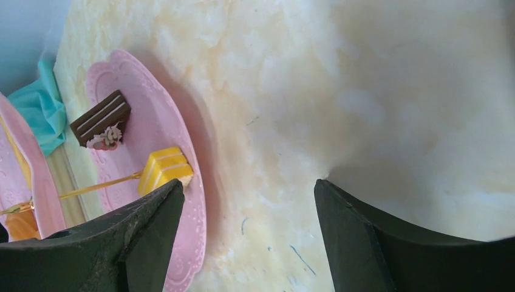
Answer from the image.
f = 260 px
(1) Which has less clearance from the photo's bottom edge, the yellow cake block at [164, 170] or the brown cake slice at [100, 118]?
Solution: the yellow cake block
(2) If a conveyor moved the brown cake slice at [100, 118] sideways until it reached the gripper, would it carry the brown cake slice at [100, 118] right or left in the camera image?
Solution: right
